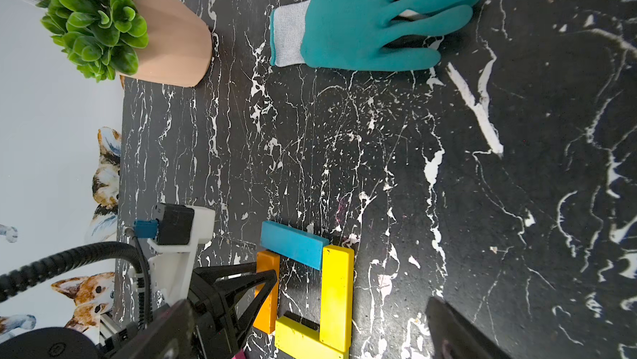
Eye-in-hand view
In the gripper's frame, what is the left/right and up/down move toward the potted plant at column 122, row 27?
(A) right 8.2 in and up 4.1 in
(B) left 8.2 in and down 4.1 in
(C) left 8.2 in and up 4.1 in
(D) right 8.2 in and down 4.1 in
C
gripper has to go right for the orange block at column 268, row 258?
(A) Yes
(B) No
B
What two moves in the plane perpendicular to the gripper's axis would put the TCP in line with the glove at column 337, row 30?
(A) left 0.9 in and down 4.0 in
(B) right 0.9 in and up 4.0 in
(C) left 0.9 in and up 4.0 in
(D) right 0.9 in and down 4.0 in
B
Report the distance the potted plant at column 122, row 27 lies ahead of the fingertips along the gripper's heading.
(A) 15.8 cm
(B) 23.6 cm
B
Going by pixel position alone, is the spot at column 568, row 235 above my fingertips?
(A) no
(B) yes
B
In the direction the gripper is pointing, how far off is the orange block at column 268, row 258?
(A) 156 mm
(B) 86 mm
A
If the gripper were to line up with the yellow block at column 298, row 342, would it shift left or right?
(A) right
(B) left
B
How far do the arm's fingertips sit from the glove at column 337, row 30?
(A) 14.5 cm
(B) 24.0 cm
B
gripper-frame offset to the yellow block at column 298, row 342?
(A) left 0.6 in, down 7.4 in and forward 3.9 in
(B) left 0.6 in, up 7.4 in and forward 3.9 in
A
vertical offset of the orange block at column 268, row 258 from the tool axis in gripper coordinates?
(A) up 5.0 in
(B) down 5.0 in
B
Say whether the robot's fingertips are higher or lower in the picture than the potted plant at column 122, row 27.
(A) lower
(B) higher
A
